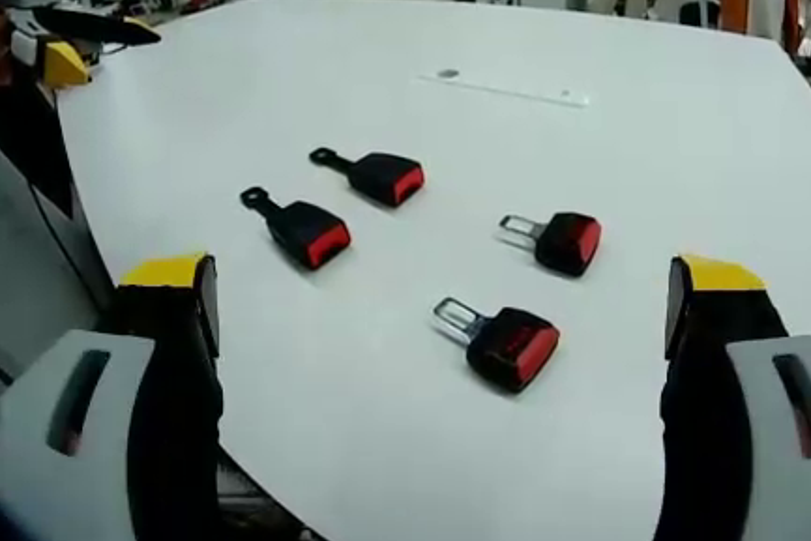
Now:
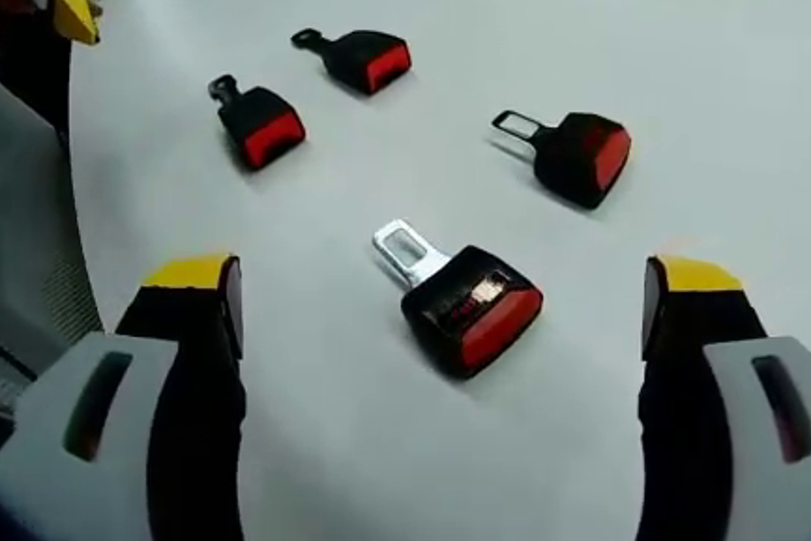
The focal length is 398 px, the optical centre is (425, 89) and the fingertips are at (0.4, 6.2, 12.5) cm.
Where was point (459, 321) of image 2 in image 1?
[512, 352]
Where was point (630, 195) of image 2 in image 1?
[606, 265]
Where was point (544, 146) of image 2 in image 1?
[540, 238]
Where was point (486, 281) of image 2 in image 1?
[523, 326]
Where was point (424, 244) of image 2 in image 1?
[469, 312]
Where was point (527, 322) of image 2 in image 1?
[553, 351]
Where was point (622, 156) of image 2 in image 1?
[596, 239]
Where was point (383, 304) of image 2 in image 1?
[446, 356]
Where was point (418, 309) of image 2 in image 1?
[481, 351]
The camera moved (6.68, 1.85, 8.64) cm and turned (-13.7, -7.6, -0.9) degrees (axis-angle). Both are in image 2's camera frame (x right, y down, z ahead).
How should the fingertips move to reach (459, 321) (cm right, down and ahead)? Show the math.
In image 1: (512, 352)
Lens distortion: too large to triangulate
Estimated depth: about 14.2 cm
Right of the camera: about 1.4 cm
Down from the camera: about 9.5 cm
Offset = (right, down, depth) - fingertips = (1.4, 9.5, 14.2) - (0.4, 6.2, 12.5) = (1.0, 3.3, 1.7) cm
Between the fingers? no
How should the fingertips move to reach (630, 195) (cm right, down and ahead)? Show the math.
In image 1: (606, 265)
Lens distortion: too large to triangulate
Estimated depth: about 21.5 cm
Right of the camera: about 12.5 cm
Down from the camera: about 6.5 cm
Offset = (right, down, depth) - fingertips = (12.5, 6.5, 21.5) - (0.4, 6.2, 12.5) = (12.1, 0.3, 9.0) cm
Between the fingers? no
